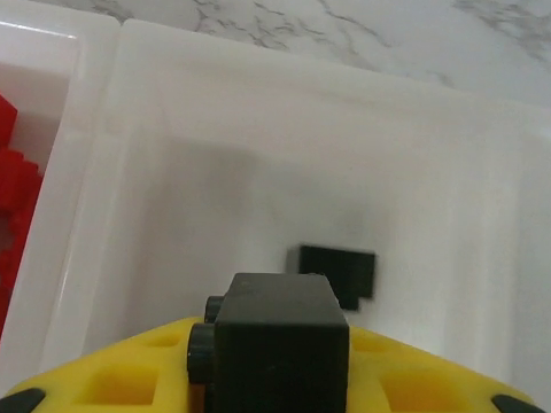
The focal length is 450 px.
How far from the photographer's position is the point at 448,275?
5.43 inches

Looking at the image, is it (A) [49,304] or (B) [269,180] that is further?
(B) [269,180]

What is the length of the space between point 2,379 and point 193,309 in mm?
91

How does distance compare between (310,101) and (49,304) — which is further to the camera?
(310,101)

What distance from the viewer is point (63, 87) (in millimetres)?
167

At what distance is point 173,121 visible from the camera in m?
0.18

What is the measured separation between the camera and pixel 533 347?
21.8 cm

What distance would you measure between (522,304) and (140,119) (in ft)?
0.65

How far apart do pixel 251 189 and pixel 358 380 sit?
14.8 cm

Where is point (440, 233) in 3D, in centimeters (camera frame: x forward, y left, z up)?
(14.4, -5.2, -0.9)

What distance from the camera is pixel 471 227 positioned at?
0.462 ft

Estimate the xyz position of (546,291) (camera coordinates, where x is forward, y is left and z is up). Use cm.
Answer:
(22.4, -13.5, -4.2)

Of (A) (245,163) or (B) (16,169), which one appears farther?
(A) (245,163)

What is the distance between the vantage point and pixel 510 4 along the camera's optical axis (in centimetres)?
25.5

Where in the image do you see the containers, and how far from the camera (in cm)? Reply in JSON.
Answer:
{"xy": [116, 104], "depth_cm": 13.2}

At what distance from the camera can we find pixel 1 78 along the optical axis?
0.17m

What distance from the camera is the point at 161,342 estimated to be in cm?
8.1

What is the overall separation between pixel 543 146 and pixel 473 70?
102 millimetres

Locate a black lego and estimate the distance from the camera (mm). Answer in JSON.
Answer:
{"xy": [280, 328], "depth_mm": 63}
